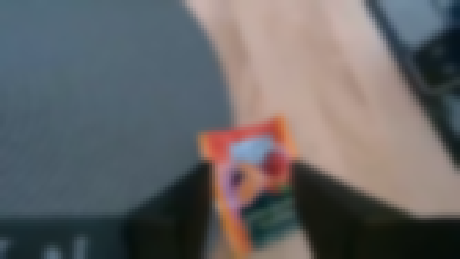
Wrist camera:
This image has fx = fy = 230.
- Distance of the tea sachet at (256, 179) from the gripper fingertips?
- About 3.4 centimetres
